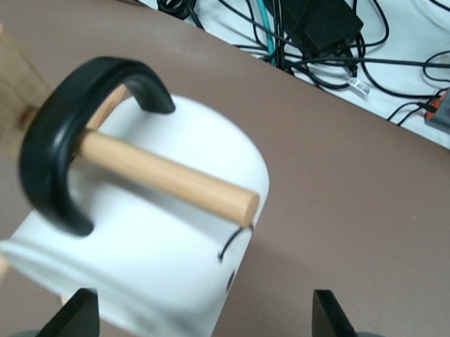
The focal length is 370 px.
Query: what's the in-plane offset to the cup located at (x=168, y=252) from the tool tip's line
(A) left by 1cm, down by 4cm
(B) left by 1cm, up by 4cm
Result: (B) left by 1cm, up by 4cm
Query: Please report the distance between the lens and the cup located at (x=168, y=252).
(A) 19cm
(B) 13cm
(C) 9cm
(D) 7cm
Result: (B) 13cm
